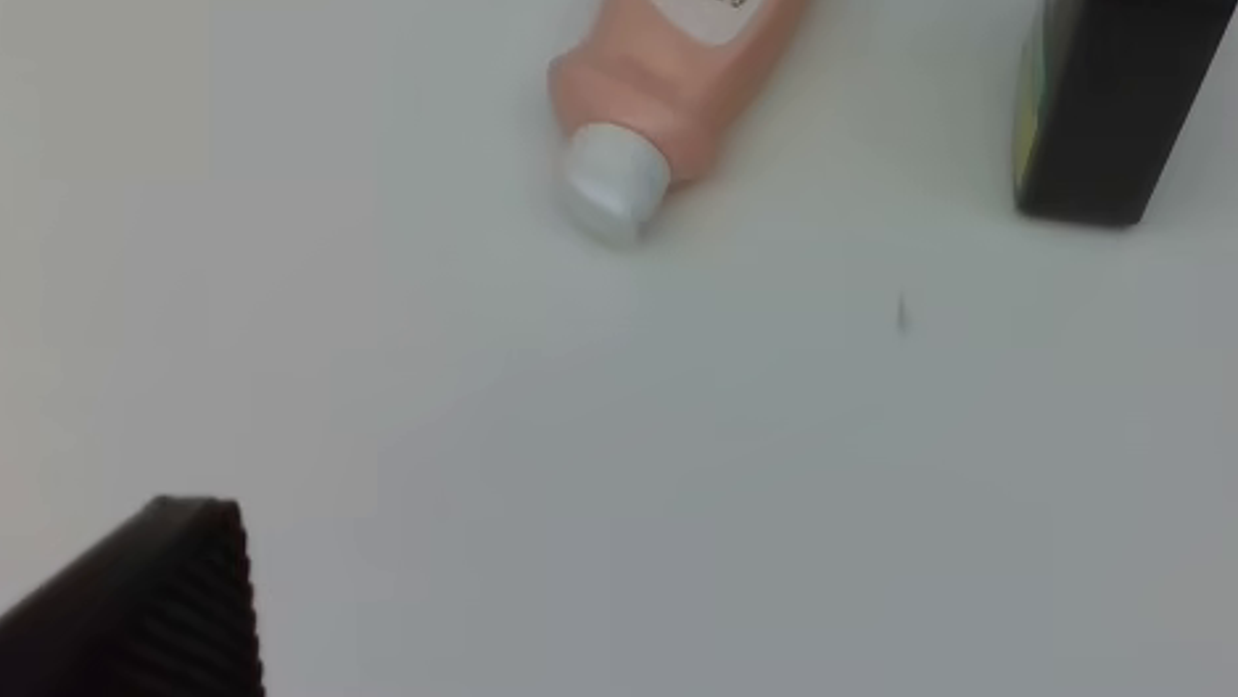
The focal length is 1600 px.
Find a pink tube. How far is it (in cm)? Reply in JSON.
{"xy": [679, 46], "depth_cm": 42.7}
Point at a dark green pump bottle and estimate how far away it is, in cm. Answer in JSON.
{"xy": [1139, 30], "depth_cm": 35.8}
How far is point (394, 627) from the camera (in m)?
0.37
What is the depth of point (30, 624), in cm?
9.8
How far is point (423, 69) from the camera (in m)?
0.46
